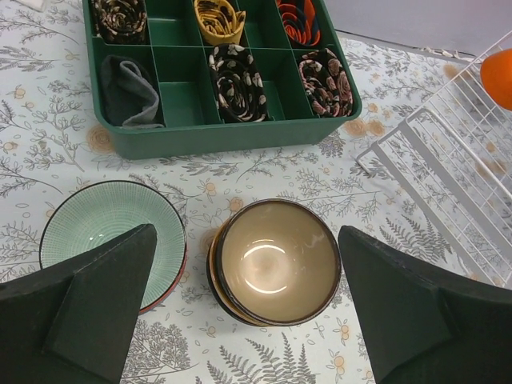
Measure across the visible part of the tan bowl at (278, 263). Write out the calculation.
True span: about 11.0 cm
Opposite edges: (233, 218), (323, 308)
Span in the image = sqrt((323 - 233)^2 + (308 - 218)^2) = 127 px
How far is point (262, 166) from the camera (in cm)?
41.8
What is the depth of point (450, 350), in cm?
6.8
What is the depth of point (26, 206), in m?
0.323
